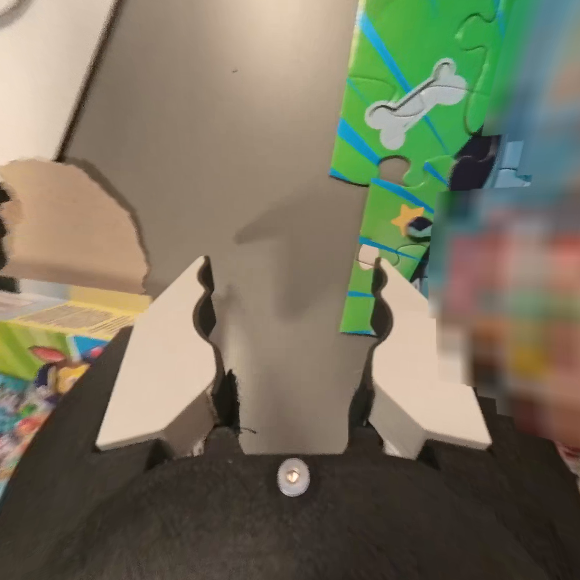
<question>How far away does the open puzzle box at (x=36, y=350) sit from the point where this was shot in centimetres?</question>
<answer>roughly 15.5 cm</answer>
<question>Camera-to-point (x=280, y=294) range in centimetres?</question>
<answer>roughly 16.5 cm</answer>
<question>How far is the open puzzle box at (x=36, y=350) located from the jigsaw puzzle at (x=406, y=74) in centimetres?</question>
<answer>roughly 23.7 cm</answer>
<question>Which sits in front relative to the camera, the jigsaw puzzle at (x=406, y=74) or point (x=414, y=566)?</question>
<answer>point (x=414, y=566)</answer>
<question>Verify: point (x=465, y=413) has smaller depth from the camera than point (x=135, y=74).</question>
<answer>yes</answer>
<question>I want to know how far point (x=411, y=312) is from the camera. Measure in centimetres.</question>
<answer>roughly 9.5 cm</answer>
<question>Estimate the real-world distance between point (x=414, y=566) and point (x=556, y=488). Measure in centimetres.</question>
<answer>roughly 3.4 cm</answer>
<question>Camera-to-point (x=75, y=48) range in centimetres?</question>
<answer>roughly 15.2 cm</answer>
